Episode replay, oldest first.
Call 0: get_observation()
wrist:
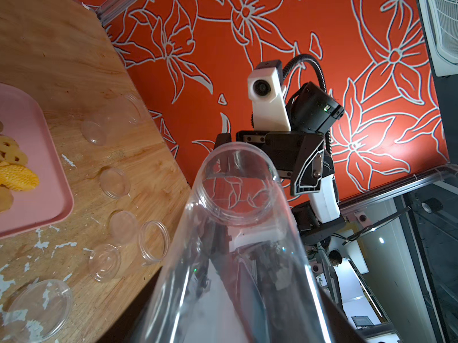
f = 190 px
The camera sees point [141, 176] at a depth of 21.0 inches.
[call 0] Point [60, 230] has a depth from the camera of 12.1 inches.
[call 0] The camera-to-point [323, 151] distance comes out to 9.9 inches.
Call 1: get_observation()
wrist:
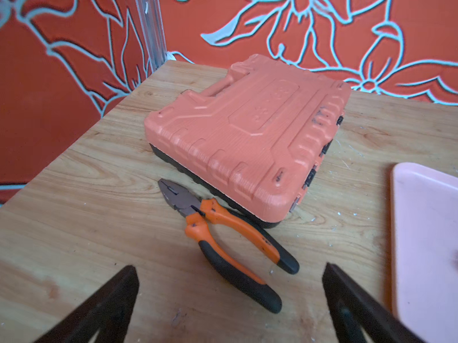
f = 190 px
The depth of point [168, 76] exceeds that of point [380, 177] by 6.3 inches.
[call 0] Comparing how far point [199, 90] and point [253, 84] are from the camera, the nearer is point [253, 84].
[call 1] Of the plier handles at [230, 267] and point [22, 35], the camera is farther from point [22, 35].
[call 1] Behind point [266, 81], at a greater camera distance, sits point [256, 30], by 4.6 inches.
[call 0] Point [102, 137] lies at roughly 18.0 inches from the camera.
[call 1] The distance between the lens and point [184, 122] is 8.8 inches.
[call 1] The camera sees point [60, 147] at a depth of 11.1 inches.
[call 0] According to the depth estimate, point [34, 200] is 11.3 inches from the camera.
